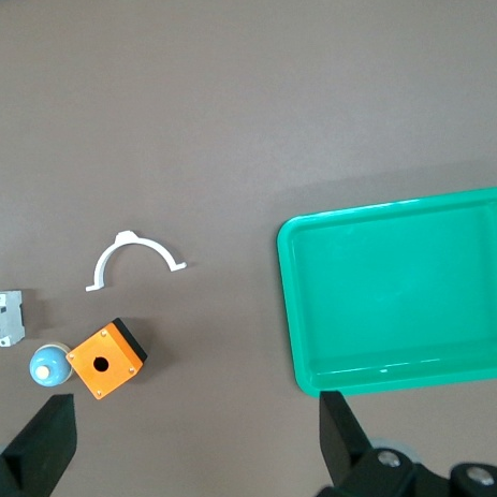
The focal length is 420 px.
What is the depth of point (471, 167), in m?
0.578
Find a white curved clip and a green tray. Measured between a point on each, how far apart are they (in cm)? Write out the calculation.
White curved clip: at (128, 236), depth: about 60.3 cm
Green tray: at (407, 292), depth: about 59.8 cm
Difference in the image plane: about 41.2 cm
Depth difference = 60.3 - 59.8 = 0.5 cm
Total distance = sqrt(difference in the image plane^2 + depth difference^2) = sqrt(41.2^2 + 0.5^2) = 41.2 cm
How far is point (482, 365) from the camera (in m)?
0.583
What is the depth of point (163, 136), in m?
0.602
